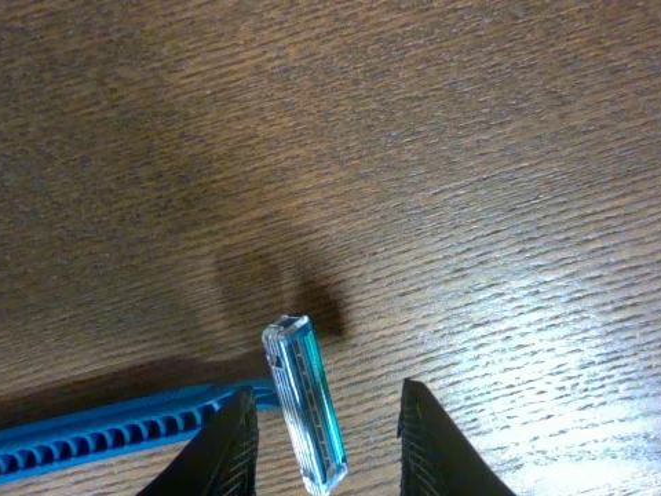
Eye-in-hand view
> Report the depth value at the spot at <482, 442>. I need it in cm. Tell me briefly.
12.6 centimeters, roughly.
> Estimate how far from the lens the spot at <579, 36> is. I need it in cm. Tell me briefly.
Around 10.3 centimeters.
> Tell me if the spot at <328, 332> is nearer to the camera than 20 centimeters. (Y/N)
Y
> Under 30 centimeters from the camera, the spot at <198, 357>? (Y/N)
Y
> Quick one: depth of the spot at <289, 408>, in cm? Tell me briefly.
Estimated at 10.1 centimeters.
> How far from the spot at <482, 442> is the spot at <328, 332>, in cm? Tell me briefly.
Straight line: 5.6 centimeters.
